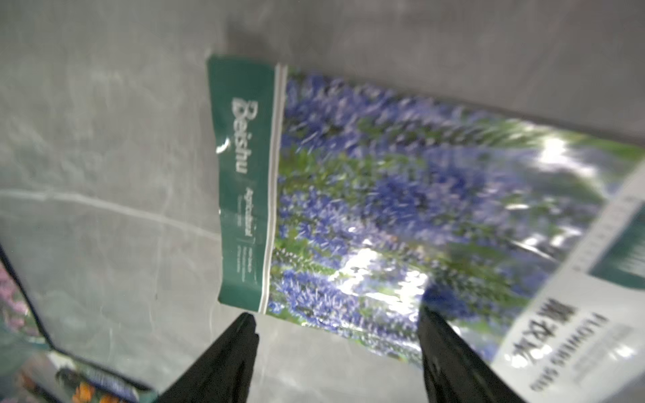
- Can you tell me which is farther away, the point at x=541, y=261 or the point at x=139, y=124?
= point at x=139, y=124
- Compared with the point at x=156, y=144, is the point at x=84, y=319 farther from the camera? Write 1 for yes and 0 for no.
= 1
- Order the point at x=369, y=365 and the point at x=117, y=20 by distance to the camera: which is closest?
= point at x=117, y=20
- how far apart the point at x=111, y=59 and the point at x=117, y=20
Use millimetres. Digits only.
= 17
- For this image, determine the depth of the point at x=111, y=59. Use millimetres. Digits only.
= 103
